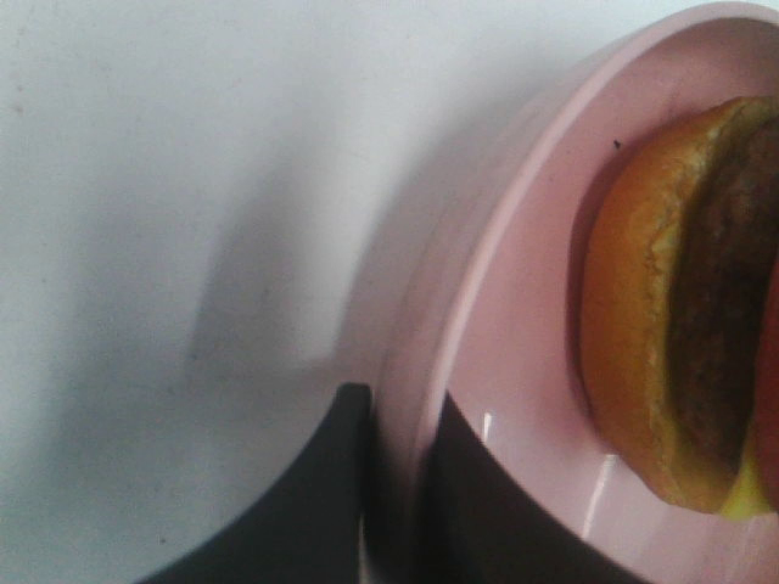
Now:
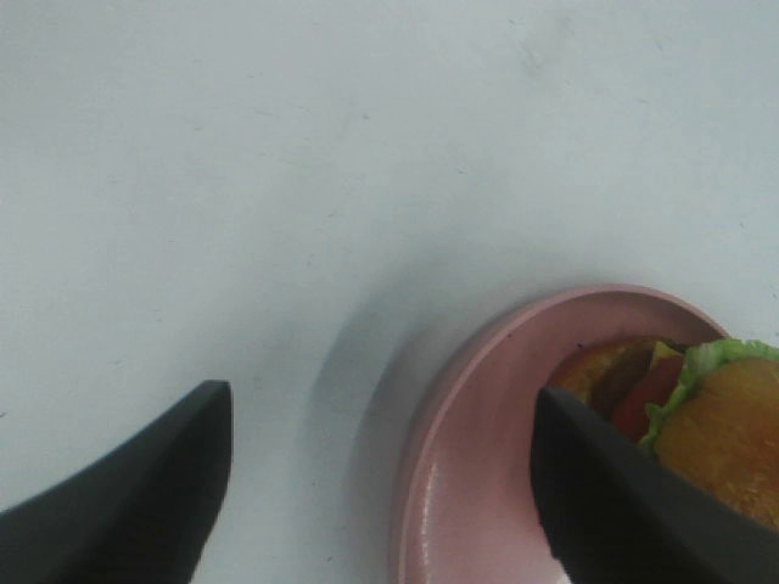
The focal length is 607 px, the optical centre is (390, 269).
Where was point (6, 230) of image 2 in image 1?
out of view
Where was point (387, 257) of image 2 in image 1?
[193, 66]
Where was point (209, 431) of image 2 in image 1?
on the gripper
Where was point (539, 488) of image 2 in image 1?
on the gripper
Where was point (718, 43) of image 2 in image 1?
out of view
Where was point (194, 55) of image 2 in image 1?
out of view
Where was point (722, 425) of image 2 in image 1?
out of view
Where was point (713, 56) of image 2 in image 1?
out of view
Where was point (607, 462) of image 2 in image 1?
on the gripper
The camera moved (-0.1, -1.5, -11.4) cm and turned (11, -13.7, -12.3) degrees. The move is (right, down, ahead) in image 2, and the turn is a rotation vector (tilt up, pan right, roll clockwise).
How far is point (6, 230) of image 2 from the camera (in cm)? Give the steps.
In image 1: out of view, so can't triangulate
Depth ≈ 19.5 cm
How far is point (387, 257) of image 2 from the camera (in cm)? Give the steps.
In image 1: (193, 66)
Lens distortion: small
Corrected for the turn = (193, 66) rotated by (-11, 13.7, 12.3) degrees = (380, 175)
Parallax in y = 175 - 257 = -82 px
Pixels from centre = 175 - 269 = -94 px
Depth = (focal length × move down - pixels from centre × move ahead) / parallax = (607 × (-1.5) - (-94) × (-11.4)) / (-82) = (-910.5 - 1071.6) / (-82) = -1982.1 / (-82) = 24.2 cm
